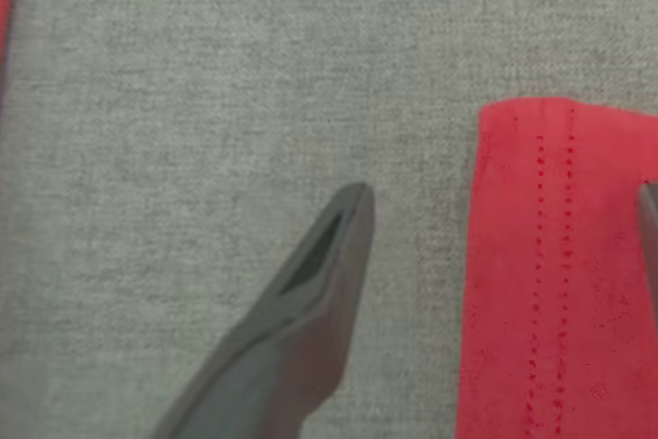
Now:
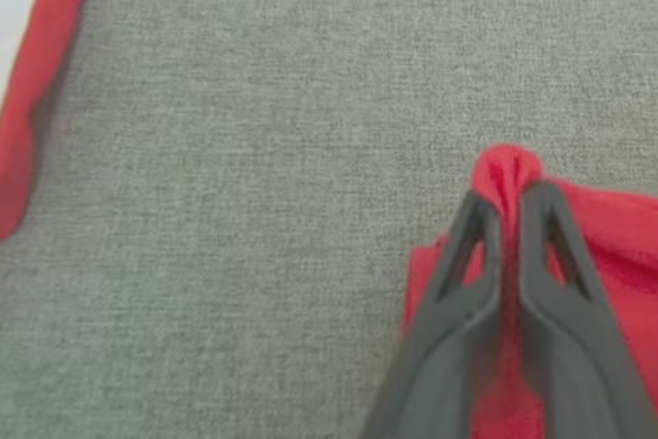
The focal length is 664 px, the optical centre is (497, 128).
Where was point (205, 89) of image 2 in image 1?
[162, 304]
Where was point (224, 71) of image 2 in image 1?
[186, 270]
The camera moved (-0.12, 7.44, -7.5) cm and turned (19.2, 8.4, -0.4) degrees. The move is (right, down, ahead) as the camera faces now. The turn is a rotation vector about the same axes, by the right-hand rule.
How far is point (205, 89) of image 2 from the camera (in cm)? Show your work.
Match in image 1: (162, 304)
Lens distortion: small
Corrected for the turn = (162, 304) rotated by (-19.2, -8.4, 0.4) degrees = (-50, 609)
Parallax in y = 609 − 89 = 520 px
Pixels from centre = 609 − 128 = 481 px
Depth = (focal length × move down − pixels from centre × move ahead) ÷ parallax = (664 × 7.44 − 481 × (-7.5)) ÷ 520 = (4940.16 − (-3607.5)) ÷ 520 = 8547.66 ÷ 520 = 16.4 cm
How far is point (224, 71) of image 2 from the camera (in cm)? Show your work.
Match in image 1: (186, 270)
Lens distortion: small
Corrected for the turn = (186, 270) rotated by (-19.2, -8.4, 0.4) degrees = (-6, 557)
Parallax in y = 557 − 71 = 486 px
Pixels from centre = 557 − 128 = 429 px
Depth = (focal length × move down − pixels from centre × move ahead) ÷ parallax = (664 × 7.44 − 429 × (-7.5)) ÷ 486 = (4940.16 − (-3217.5)) ÷ 486 = 8157.66 ÷ 486 = 16.8 cm
